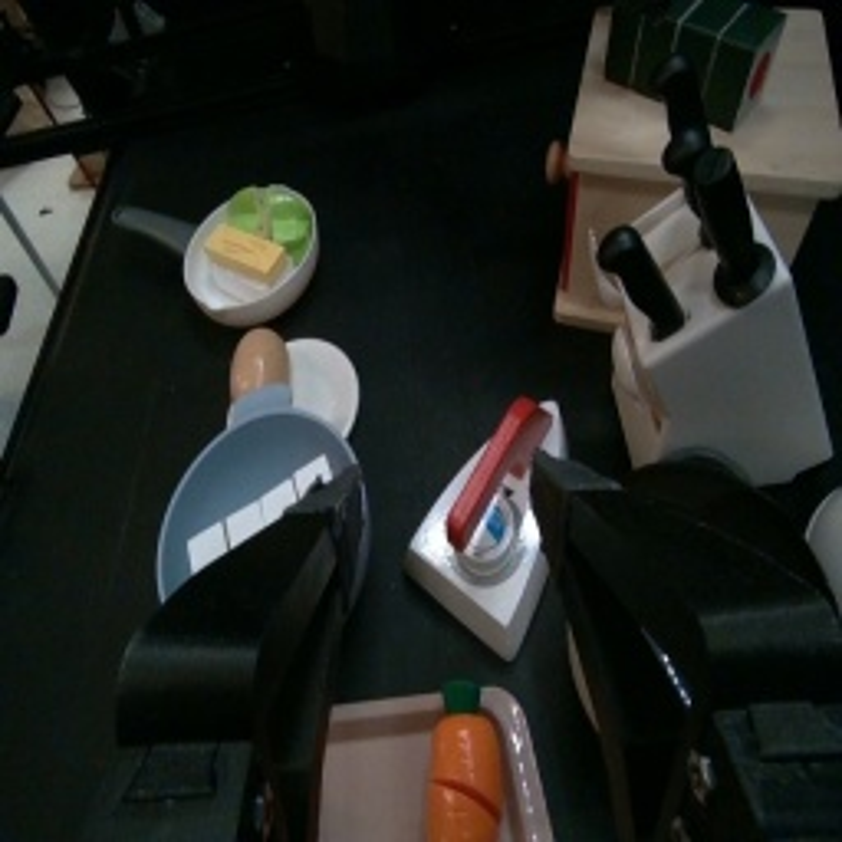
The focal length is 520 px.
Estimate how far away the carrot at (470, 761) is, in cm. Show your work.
Actual size ≈ 3.4 cm
Edges: (432, 761), (501, 761)
Size in pixels = 501 - 432 = 69 px
Depth = focal length * actual size / size in pixels = 520 * 3.4 / 69 = 25.6 cm
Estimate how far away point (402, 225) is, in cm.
51.5
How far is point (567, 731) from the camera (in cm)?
27.9
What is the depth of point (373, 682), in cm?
30.2
